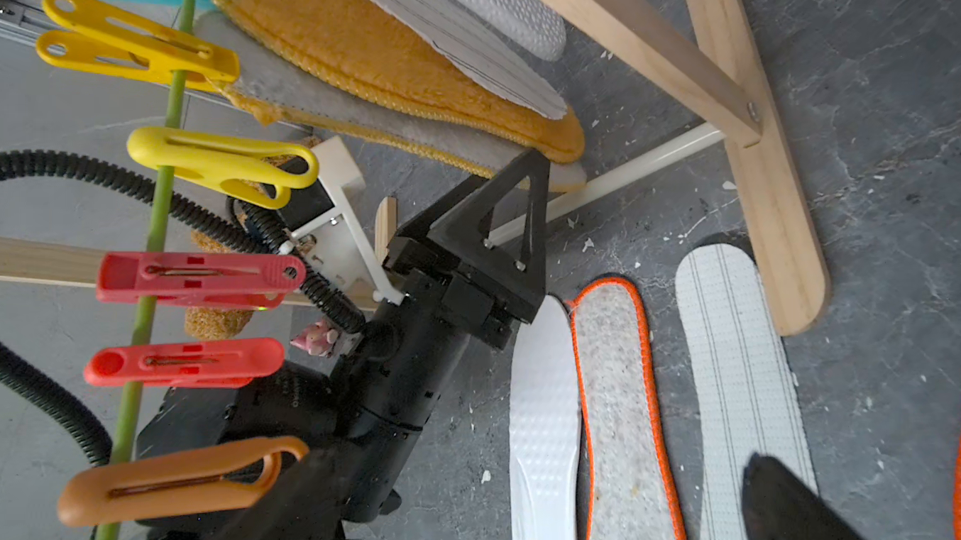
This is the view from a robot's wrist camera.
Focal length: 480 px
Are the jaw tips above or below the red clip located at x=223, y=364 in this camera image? Below
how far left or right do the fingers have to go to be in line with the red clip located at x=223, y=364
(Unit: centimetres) left: 10.6
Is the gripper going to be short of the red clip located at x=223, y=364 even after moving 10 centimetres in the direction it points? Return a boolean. False
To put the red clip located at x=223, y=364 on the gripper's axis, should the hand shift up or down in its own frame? down
